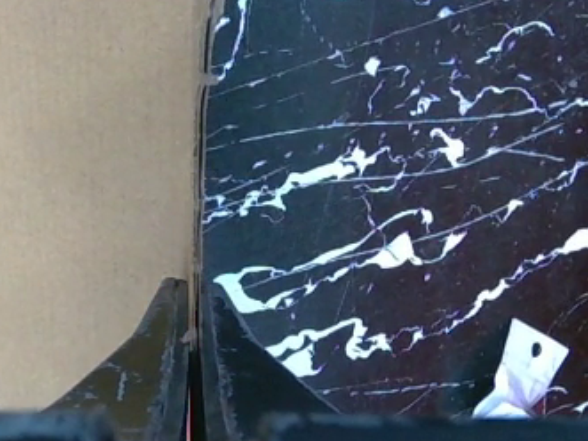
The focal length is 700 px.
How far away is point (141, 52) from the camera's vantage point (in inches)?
7.99

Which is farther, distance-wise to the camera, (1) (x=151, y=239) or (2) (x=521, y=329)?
(2) (x=521, y=329)

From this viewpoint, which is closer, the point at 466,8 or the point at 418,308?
the point at 466,8

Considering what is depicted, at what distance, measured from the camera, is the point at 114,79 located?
202 mm

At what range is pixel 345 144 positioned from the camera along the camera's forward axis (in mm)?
272

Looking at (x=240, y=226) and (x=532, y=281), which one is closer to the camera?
(x=240, y=226)

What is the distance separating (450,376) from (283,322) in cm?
10.1

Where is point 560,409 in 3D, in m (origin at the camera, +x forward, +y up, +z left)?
(0.388, -0.100, -0.139)

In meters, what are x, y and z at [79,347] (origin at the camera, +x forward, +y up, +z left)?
(0.224, -0.042, 0.071)

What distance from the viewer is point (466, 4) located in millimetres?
278

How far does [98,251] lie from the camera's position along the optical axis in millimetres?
216

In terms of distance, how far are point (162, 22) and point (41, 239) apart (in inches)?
3.00

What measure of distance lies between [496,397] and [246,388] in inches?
11.27

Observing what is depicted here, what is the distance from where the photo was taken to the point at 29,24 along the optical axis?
0.190 m

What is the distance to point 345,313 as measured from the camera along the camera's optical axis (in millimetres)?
298

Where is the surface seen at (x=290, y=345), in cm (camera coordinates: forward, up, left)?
(29.0, -5.2, 0.2)

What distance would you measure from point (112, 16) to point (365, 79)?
105 mm

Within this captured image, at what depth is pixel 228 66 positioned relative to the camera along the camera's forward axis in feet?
0.783

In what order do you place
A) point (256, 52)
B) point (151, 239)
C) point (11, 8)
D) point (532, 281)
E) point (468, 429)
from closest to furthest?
1. point (468, 429)
2. point (11, 8)
3. point (151, 239)
4. point (256, 52)
5. point (532, 281)

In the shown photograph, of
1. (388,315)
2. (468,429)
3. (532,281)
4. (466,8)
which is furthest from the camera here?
(532,281)

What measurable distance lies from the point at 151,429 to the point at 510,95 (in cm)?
26.5

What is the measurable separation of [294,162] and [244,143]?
2.3 centimetres

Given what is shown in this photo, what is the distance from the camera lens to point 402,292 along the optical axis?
31.0 cm
